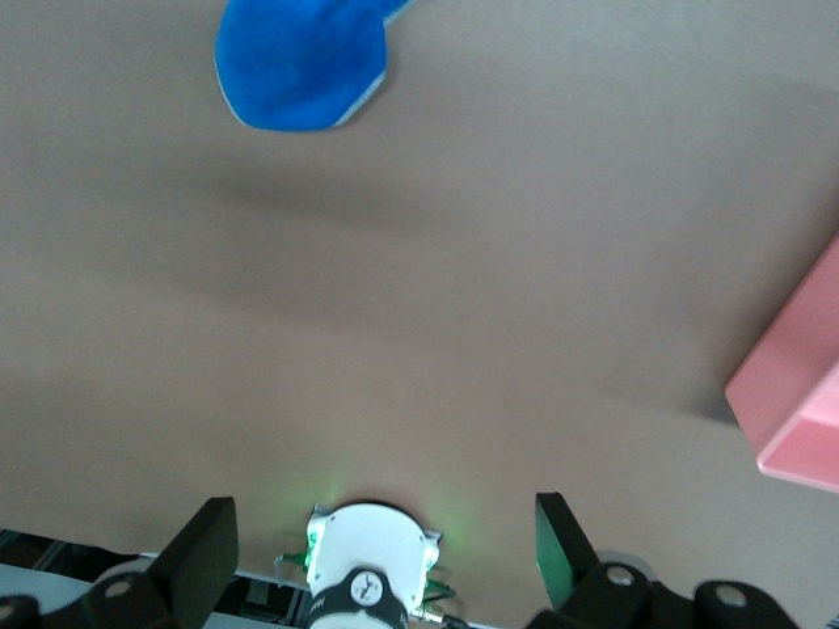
Report the blue cloth at x=298, y=62's offset above or below the gripper's aim line in the tool frame. In mm, please. Use signs: + is up.

224

would 120 mm of forward travel leave the gripper short of the blue cloth at x=298, y=62
Answer yes or no.

Yes

Which way should the end effector shift to line up with the blue cloth at x=298, y=62, left or right?

left

